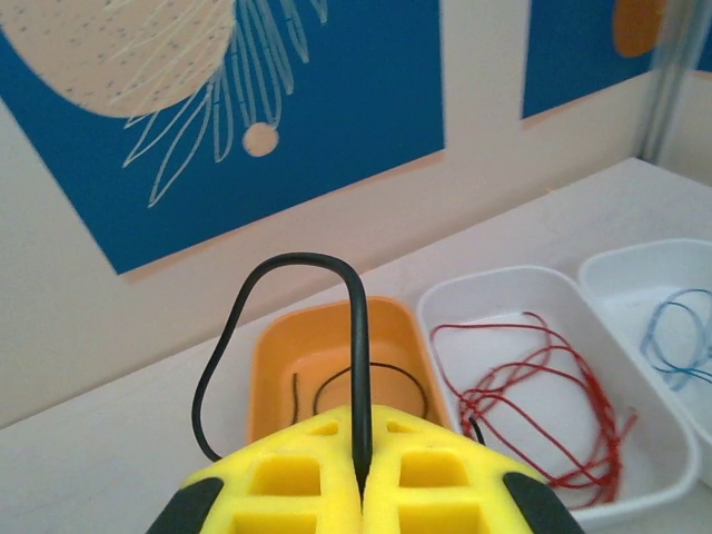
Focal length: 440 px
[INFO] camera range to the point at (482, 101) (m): 0.554
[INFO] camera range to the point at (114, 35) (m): 0.354
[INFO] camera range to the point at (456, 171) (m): 0.595
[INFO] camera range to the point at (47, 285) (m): 0.431
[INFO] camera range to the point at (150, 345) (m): 0.520
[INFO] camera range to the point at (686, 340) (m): 0.434
